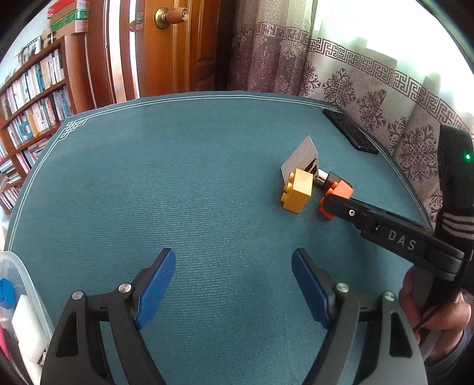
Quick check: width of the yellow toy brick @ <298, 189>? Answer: 2.7 centimeters
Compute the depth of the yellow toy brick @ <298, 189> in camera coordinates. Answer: 16.4 centimeters
